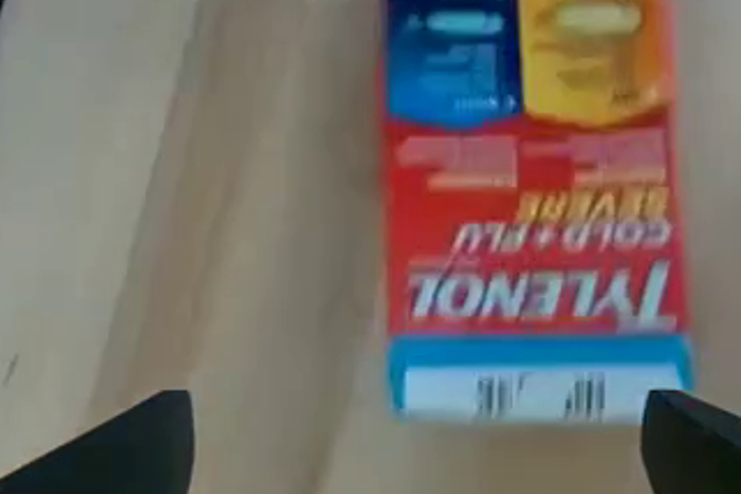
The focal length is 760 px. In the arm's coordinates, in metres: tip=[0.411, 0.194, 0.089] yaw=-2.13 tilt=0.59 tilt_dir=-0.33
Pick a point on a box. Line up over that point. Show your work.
Box: at (534, 178)
Where the gripper would land: (459, 453)
Error right in the image ≈ 0.020 m
Error up in the image ≈ 0.064 m
Image right, in the arm's axes = (cos(yaw), sin(yaw)) = (cos(-2.13), sin(-2.13)) = (-0.531, -0.848)
Image up, in the arm's axes = (-sin(yaw), cos(yaw)) = (0.848, -0.531)
Move = error right × image right + error up × image up = 0.020 × (-0.531, -0.848) + 0.064 × (0.848, -0.531) = (0.044, -0.051) m
New position = tip + move = (0.411, 0.194) + (0.044, -0.051) = (0.455, 0.143) m
Distance to move = √(0.044² + (-0.051)²) = 0.067 m
Lined up before the move (within 0.02 m)? 0.067 ≥ 0.02, so no
